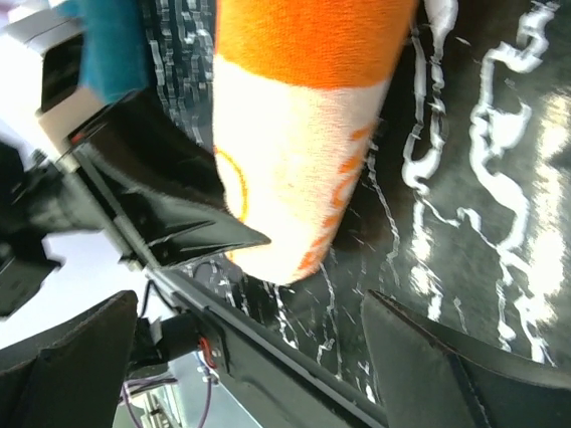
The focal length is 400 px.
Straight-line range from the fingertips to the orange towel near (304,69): 0.095 metres.
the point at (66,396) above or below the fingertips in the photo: Below.
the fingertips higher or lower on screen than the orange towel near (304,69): Lower.
